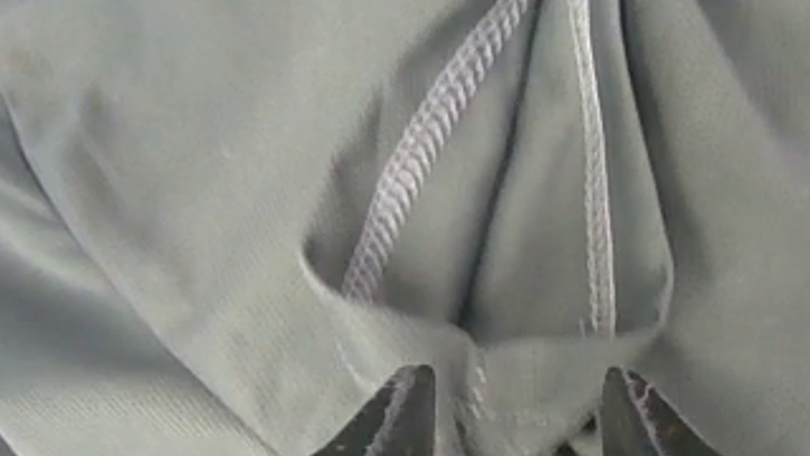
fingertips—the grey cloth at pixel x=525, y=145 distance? approx 3.2 inches
